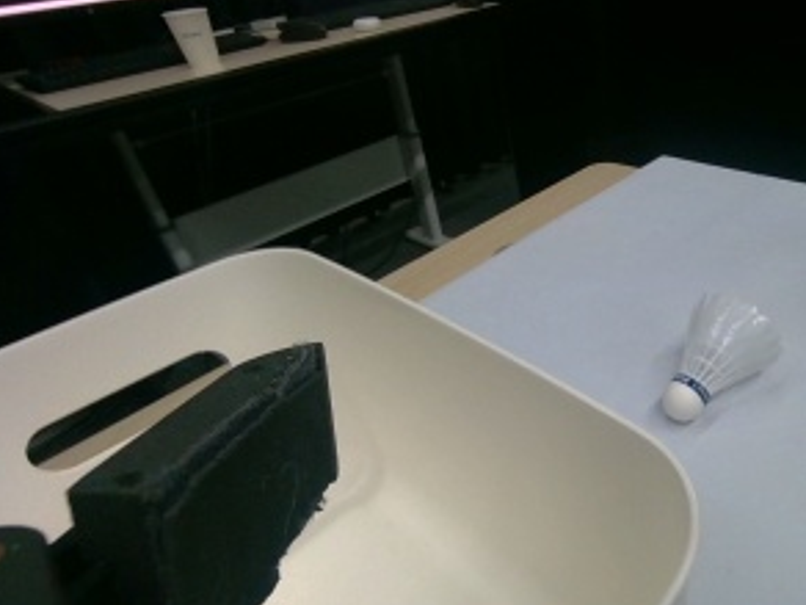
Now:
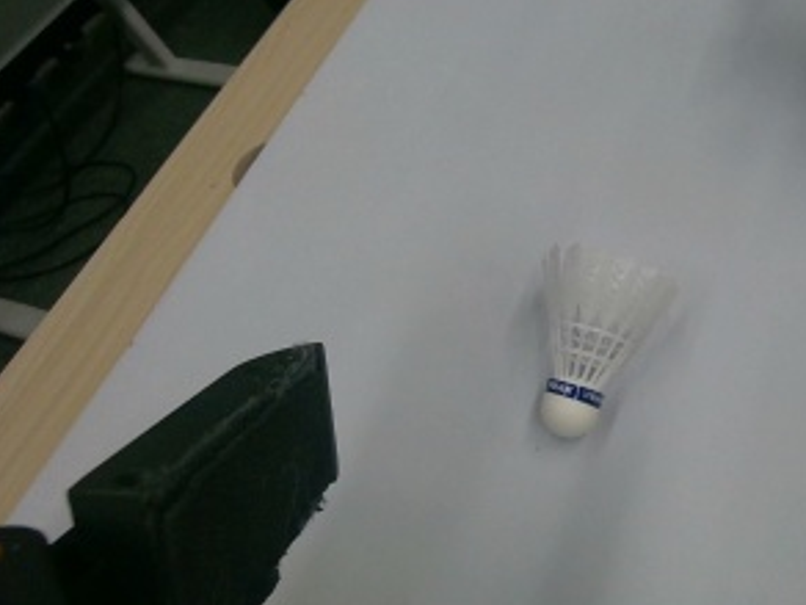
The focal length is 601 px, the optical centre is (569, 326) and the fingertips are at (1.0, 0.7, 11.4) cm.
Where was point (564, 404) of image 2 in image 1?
[681, 389]
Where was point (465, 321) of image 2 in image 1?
[623, 349]
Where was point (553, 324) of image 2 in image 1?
[688, 341]
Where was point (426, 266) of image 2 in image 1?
[605, 317]
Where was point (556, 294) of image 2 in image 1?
[695, 326]
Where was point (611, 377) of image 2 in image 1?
[719, 389]
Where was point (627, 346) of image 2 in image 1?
[737, 370]
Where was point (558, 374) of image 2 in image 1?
[683, 370]
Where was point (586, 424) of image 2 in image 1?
[693, 411]
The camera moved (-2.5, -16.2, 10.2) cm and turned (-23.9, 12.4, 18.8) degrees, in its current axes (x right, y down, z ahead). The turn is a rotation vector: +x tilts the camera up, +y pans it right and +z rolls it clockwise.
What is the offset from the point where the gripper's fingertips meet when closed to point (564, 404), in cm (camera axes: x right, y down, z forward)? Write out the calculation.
In image 1: (681, 389)
Lens distortion: small
With the camera's turn undone = (681, 389) rotated by (23.9, -12.4, -18.8) degrees = (525, 117)
Disparity in y = 117 - 404 = -287 px
Pixels from centre = 117 - 326 = -209 px
Depth = (focal length * move down - pixels from centre * move ahead) / disparity = (601 * (-16.2) - (-209) * 10.2) / (-287) = (-9736.2 - (-2131.8)) / (-287) = -7604.4 / (-287) = 26.5 cm
Right of the camera = (x - centre x) * depth / focal length = (564 - 569) * 26.5 / 601 = -0.2 cm
Down from the camera = (y - centre y) * depth / focal length = (404 - 326) * 26.5 / 601 = 3.4 cm
Offset = (right, down, depth) - fingertips = (-0.2, 3.4, 26.5) - (1.0, 0.7, 11.4) = (-1.2, 2.7, 15.1) cm
Between the fingers? no
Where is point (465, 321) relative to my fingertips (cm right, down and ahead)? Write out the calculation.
In image 1: (623, 349)
Lens distortion: small
With the camera's turn undone = (623, 349) rotated by (23.9, -12.4, -18.8) degrees = (453, 92)
Disparity in y = 92 - 321 = -229 px
Pixels from centre = 92 - 326 = -234 px
Depth = (focal length * move down - pixels from centre * move ahead) / disparity = (601 * (-16.2) - (-234) * 10.2) / (-229) = (-9736.2 - (-2386.8)) / (-229) = -7349.4 / (-229) = 32.1 cm
Right of the camera = (x - centre x) * depth / focal length = (465 - 569) * 32.1 / 601 = -5.6 cm
Down from the camera = (y - centre y) * depth / focal length = (321 - 326) * 32.1 / 601 = -0.3 cm
Offset = (right, down, depth) - fingertips = (-5.6, -0.3, 32.1) - (1.0, 0.7, 11.4) = (-6.6, -1.0, 20.7) cm
Between the fingers? no
